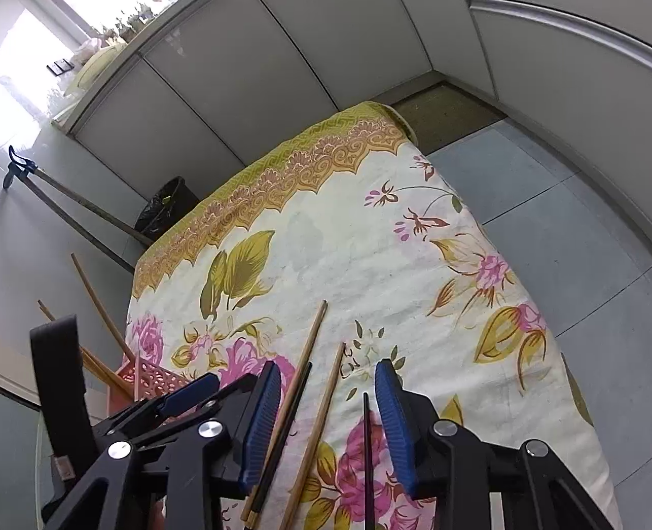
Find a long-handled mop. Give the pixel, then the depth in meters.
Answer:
(80, 227), 0.641 meters

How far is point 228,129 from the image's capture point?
3.239ft

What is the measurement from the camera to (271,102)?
95.6 cm

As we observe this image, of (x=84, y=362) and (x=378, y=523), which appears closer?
(x=378, y=523)

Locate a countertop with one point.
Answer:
(150, 28)

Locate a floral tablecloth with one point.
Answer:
(385, 261)

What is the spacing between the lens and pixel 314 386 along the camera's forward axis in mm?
267

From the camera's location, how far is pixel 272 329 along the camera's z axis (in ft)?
1.088

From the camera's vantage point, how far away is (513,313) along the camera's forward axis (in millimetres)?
209

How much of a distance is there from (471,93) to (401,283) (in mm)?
956

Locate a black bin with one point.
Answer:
[164, 207]

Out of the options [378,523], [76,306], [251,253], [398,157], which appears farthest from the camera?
[76,306]

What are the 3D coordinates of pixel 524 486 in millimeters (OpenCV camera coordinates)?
(49, 52, 49)

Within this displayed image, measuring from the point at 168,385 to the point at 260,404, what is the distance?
10.73 inches

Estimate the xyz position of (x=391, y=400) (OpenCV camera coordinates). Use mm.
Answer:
(21, 44, 93)

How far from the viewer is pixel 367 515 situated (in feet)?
0.578

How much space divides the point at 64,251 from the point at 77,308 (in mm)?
171

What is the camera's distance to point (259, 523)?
0.207 meters

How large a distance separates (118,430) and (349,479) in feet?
0.575

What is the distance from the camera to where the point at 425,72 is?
96.1 cm

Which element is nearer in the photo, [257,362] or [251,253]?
[257,362]
